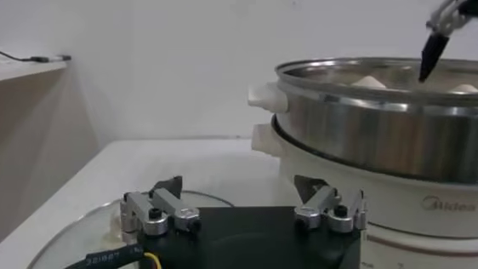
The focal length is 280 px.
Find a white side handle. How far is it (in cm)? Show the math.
Pixel: (268, 97)
Edges: (248, 97), (287, 97)
Size in the image = 287 − 248 = 39 px
Real size ≈ 4.4 cm
Distance = focal length × real size ÷ size in the image = 280 × 4.4 ÷ 39 = 31.6 cm
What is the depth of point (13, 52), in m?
0.682
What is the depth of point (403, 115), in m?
0.217
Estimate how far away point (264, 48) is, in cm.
66.2
